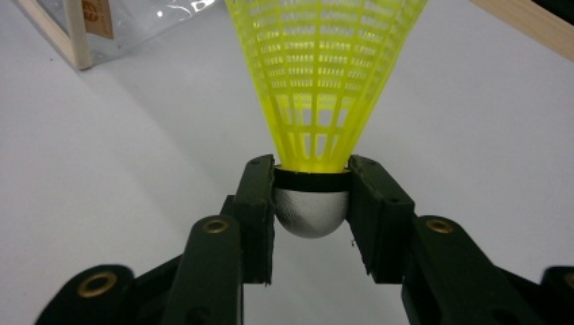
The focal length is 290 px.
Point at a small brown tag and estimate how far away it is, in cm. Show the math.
Pixel: (95, 18)
Endpoints: (83, 21), (110, 17)
Span in pixels = √((110 - 83)² + (21 - 17)²) = 27 px
Real span ≈ 1.9 cm
Depth = focal length × real span / span in pixels = 290 × 1.9 / 27 = 20.4 cm
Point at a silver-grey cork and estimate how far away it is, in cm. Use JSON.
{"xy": [312, 211], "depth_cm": 8.6}
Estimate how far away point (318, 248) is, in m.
0.18
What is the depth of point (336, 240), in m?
0.18
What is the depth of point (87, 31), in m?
0.20
